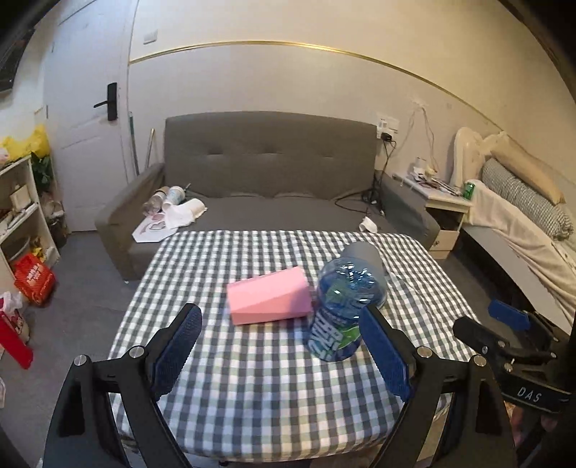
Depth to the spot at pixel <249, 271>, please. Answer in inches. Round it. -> 14 inches.
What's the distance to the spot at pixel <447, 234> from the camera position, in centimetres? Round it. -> 114 centimetres.
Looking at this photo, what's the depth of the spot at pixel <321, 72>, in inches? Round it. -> 36 inches.
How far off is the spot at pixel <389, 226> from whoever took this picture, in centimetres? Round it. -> 95 centimetres.
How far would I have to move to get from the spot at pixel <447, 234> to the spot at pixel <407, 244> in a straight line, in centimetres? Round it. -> 106 centimetres.
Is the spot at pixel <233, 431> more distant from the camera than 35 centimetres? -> Nope.
